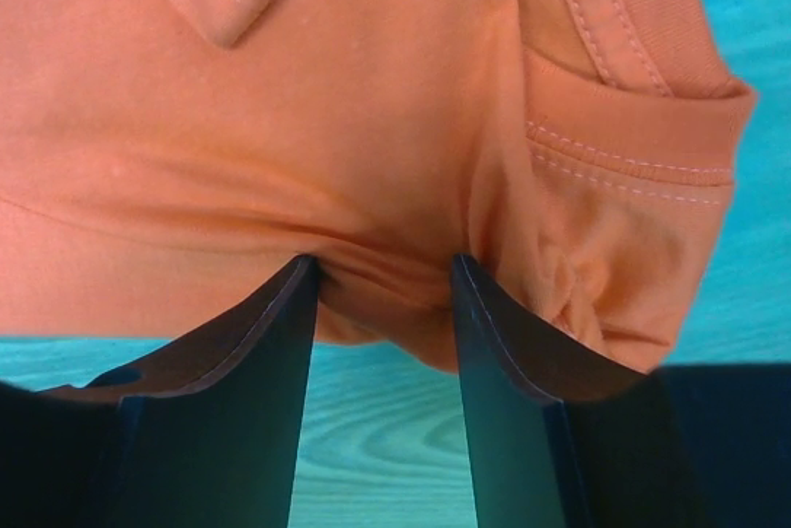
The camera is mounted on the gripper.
(1) Along the viewing direction, how far away is the orange fabric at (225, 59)? Give it in cm.
Solution: 13.8 cm
(2) Horizontally speaking, is the orange fabric right of the tool tip? (yes/no)
Solution: No
